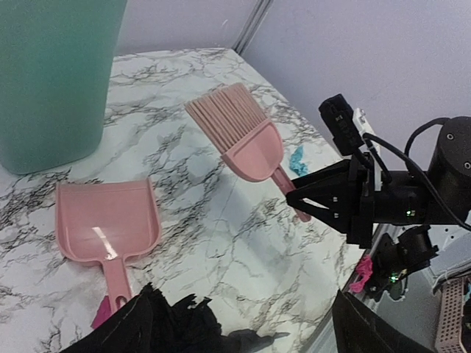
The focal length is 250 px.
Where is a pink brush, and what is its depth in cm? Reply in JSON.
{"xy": [228, 114], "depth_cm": 26.8}
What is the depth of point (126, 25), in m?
0.459
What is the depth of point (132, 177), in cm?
35.6
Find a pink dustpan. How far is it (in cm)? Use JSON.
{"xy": [107, 222], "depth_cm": 30.1}
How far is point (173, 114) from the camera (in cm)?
46.6
